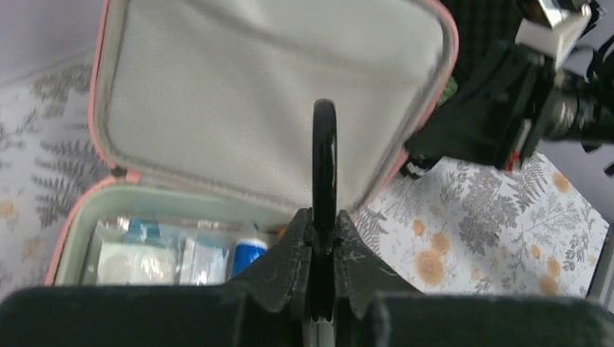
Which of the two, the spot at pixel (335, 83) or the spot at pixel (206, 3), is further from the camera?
spot at pixel (335, 83)
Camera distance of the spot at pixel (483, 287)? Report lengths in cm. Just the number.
55.7
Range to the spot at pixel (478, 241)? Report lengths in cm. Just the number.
58.7
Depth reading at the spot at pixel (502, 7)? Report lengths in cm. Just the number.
61.0
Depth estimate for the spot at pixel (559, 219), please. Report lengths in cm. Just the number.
67.8
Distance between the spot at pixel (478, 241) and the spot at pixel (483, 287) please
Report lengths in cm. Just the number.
6.6
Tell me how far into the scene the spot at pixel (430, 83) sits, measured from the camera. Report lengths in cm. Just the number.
32.0
